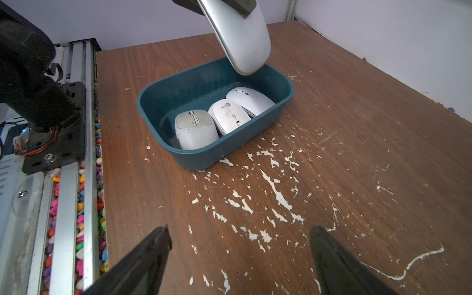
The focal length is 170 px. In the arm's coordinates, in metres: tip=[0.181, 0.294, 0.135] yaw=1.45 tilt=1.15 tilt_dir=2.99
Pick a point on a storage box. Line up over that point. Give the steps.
Storage box: at (189, 90)
Where the gripper would land: (229, 265)
Gap right in the image ≈ -0.085 m
Gap up in the image ≈ 0.253 m
Image right, in the arm's axes = (cos(yaw), sin(yaw)) = (cos(1.45), sin(1.45)) = (0.121, 0.993)
Image up, in the arm's axes = (-sin(yaw), cos(yaw)) = (-0.993, 0.121)
Move = gap right * image right + gap up * image up = -0.085 * (0.121, 0.993) + 0.253 * (-0.993, 0.121) = (-0.262, -0.054) m
New position = tip + move = (0.181, 0.294) + (-0.262, -0.054) = (-0.081, 0.240) m
Distance to move = sqrt((-0.262)^2 + (-0.054)^2) = 0.268 m
Lined up to begin with (within 0.02 m)? 0.268 >= 0.02, so no
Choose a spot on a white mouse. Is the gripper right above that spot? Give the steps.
White mouse: at (195, 129)
Where the gripper would land: (229, 265)
Gap right in the image ≈ -0.057 m
Gap up in the image ≈ 0.153 m
Image right, in the arm's axes = (cos(yaw), sin(yaw)) = (cos(1.45), sin(1.45)) = (0.121, 0.993)
Image up, in the arm's axes = (-sin(yaw), cos(yaw)) = (-0.993, 0.121)
Move = gap right * image right + gap up * image up = -0.057 * (0.121, 0.993) + 0.153 * (-0.993, 0.121) = (-0.159, -0.038) m
New position = tip + move = (0.181, 0.294) + (-0.159, -0.038) = (0.022, 0.256) m
Distance to move = sqrt((-0.159)^2 + (-0.038)^2) = 0.163 m
Lined up (within 0.02 m)? 0.163 >= 0.02, so no
